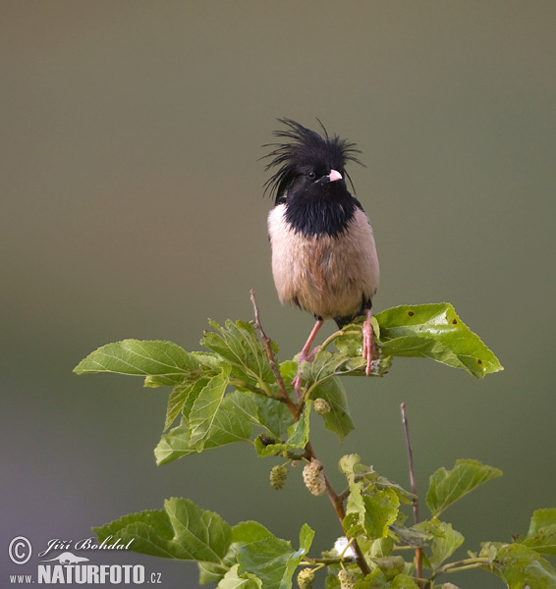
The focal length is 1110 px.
Planning a pinch grasp on the bird located at (x=320, y=234): how wide is it? Roughly is fine. Say it as you would aloud. Six centimetres.
The green leaf located at (x=174, y=532) — depth? Roughly is fine. Say it as you would aloud. Fifty-two centimetres.
Which is the far one, the plant stem located at (x=307, y=450) or the bird located at (x=320, y=234)? The bird.
